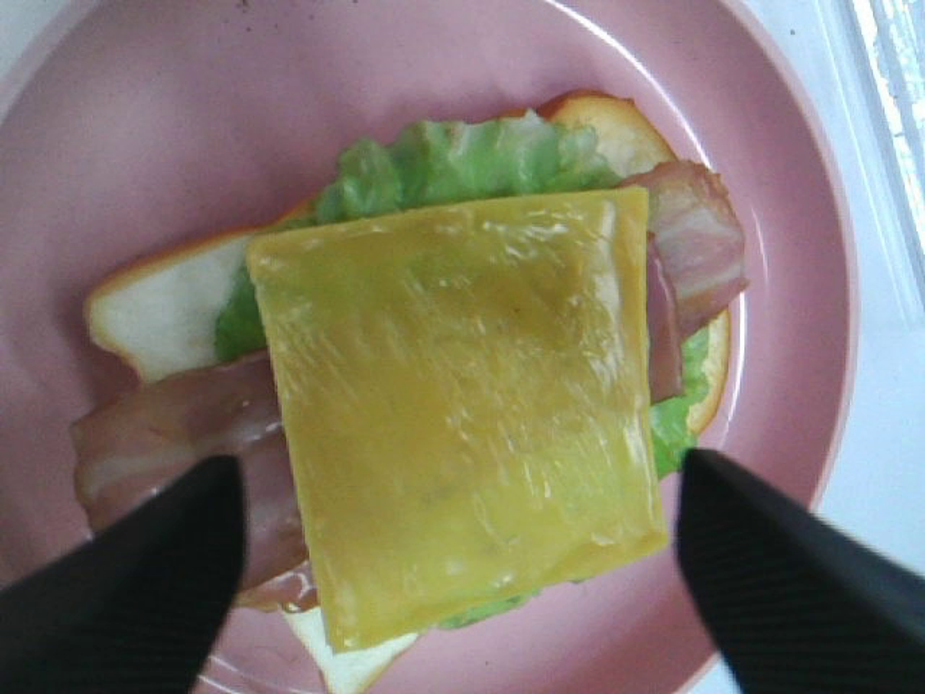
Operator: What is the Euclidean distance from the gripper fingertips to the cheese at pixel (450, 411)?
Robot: 1.8 cm
